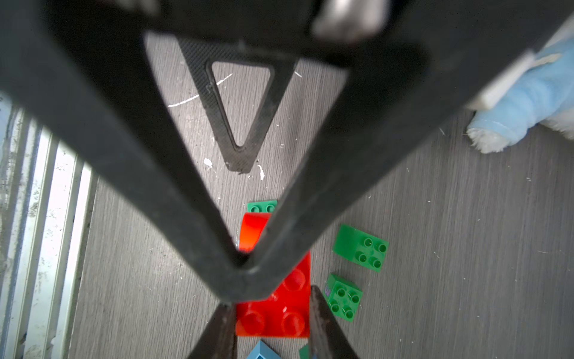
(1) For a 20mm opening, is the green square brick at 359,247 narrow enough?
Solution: no
